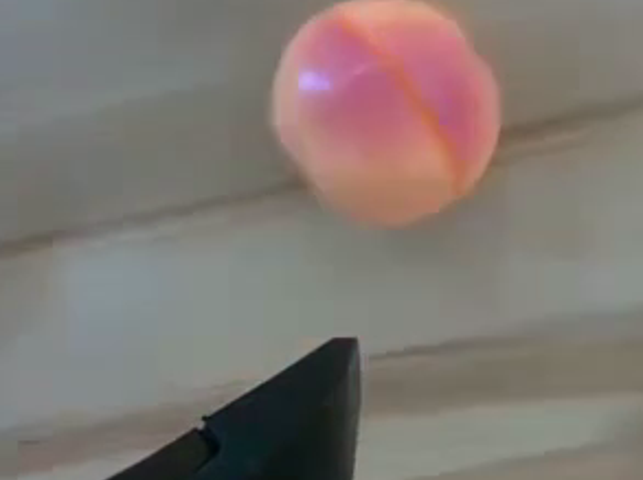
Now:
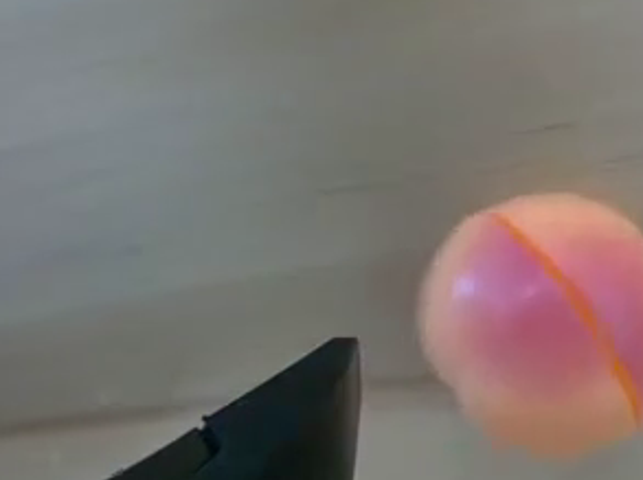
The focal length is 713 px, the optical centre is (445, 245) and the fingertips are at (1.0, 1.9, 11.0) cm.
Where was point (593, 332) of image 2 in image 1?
[422, 116]
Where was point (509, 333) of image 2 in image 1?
[349, 119]
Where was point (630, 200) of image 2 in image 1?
[451, 2]
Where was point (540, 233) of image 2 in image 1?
[367, 32]
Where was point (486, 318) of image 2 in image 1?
[327, 108]
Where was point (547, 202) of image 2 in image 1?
[373, 8]
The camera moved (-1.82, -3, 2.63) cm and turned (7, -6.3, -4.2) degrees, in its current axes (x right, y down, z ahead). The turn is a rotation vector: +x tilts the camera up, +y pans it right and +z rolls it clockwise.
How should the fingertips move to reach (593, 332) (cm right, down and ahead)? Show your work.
Same point in image 1: (422, 116)
Lens distortion: small
Without the rotation = (422, 116) rotated by (-7, 6.3, 4.2) degrees = (507, 206)
Shift in y = 206 - 332 = -126 px
Pixels from centre = 206 - 245 = -39 px
Depth = (focal length · move down - pixels from centre · move ahead) / shift = (713 · (-3) - (-39) · 2.63) / (-126) = (-2139 - (-102.57)) / (-126) = -2036.43 / (-126) = 16.2 cm
Right of the camera = (x - centre x) · depth / focal length = (593 - 445) · 16.2 / 713 = 3.4 cm
Down from the camera = (y - centre y) · depth / focal length = (332 - 245) · 16.2 / 713 = 2.0 cm
From the fingertips = (right, down, depth) - fingertips = (3.4, 2.0, 16.2) - (1.0, 1.9, 11.0) = (2.4, 0.1, 5.2) cm
Between the fingers? no
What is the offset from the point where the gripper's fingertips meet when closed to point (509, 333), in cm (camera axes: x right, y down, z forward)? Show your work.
Same point in image 1: (349, 119)
Lens distortion: small
Without the rotation = (349, 119) rotated by (-7, 6.3, 4.2) degrees = (435, 204)
Shift in y = 204 - 333 = -129 px
Pixels from centre = 204 - 245 = -41 px
Depth = (focal length · move down - pixels from centre · move ahead) / shift = (713 · (-3) - (-41) · 2.63) / (-129) = (-2139 - (-107.83)) / (-129) = -2031.17 / (-129) = 15.7 cm
Right of the camera = (x - centre x) · depth / focal length = (509 - 445) · 15.7 / 713 = 1.4 cm
Down from the camera = (y - centre y) · depth / focal length = (333 - 245) · 15.7 / 713 = 1.9 cm
From the fingertips = (right, down, depth) - fingertips = (1.4, 1.9, 15.7) - (1.0, 1.9, 11.0) = (0.4, 0.0, 4.7) cm
Between the fingers? no
